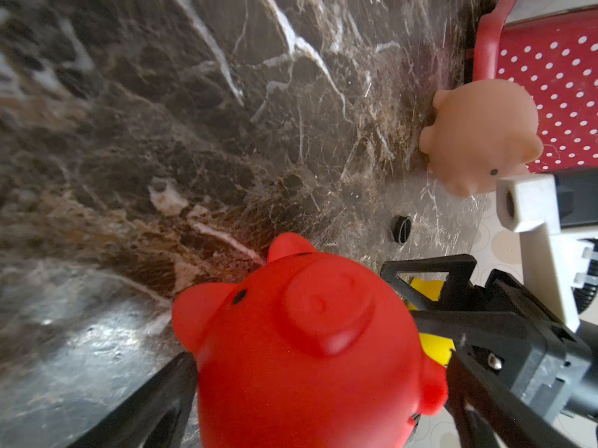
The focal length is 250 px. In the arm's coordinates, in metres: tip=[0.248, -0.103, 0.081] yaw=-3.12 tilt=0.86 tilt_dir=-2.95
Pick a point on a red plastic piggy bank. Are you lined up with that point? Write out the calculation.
Red plastic piggy bank: pixel (317, 370)
Where the gripper would land, going straight down: (320, 365)
Offset right in the picture: about -0.006 m
Offset up in the picture: about 0.006 m
Picture right, in the arm's axes = (cos(yaw), sin(yaw)) = (cos(-3.12), sin(-3.12)) = (-1.000, -0.022)
Picture up, in the arm's axes = (-sin(yaw), cos(yaw)) = (0.022, -1.000)
Move = offset right * picture right + offset up * picture up = -0.006 * (-1.000, -0.022) + 0.006 * (0.022, -1.000) = (0.006, -0.006) m
New position = tip + move = (0.248, -0.103) + (0.006, -0.006) = (0.254, -0.109) m
Length of the move = sqrt(0.006^2 + (-0.006)^2) = 0.008 m
Lined up (within 0.02 m)? 0.008 < 0.02, so yes
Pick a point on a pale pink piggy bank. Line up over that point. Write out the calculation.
Pale pink piggy bank: pixel (481, 142)
Where the gripper would land, going straight down: (320, 365)
Offset right in the picture: about 0.244 m
Offset up in the picture: about 0.067 m
Picture right, in the arm's axes = (cos(yaw), sin(yaw)) = (cos(-3.12), sin(-3.12)) = (-1.000, -0.022)
Picture up, in the arm's axes = (-sin(yaw), cos(yaw)) = (0.022, -1.000)
Move = offset right * picture right + offset up * picture up = 0.244 * (-1.000, -0.022) + 0.067 * (0.022, -1.000) = (-0.243, -0.072) m
New position = tip + move = (0.248, -0.103) + (-0.243, -0.072) = (0.005, -0.175) m
Length of the move = sqrt((-0.243)^2 + (-0.072)^2) = 0.253 m
Lined up already (within 0.02 m)? 0.253 >= 0.02, so no
